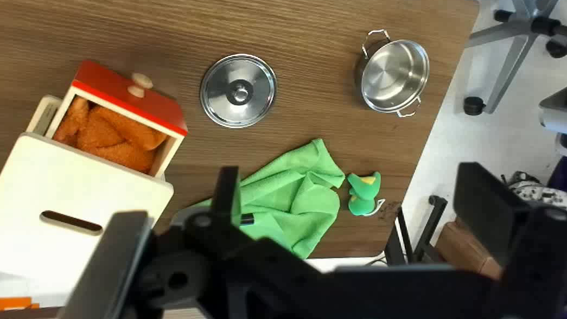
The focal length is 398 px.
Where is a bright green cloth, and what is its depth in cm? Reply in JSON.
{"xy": [293, 195], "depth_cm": 58.8}
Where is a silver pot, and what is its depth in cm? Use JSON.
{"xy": [394, 75], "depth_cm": 55.9}
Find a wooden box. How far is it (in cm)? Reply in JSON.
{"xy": [65, 200], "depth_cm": 40.3}
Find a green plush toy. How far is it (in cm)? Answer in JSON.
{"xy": [364, 193], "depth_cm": 63.6}
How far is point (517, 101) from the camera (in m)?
1.734
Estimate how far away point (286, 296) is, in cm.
8.1
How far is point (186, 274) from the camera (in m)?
0.109
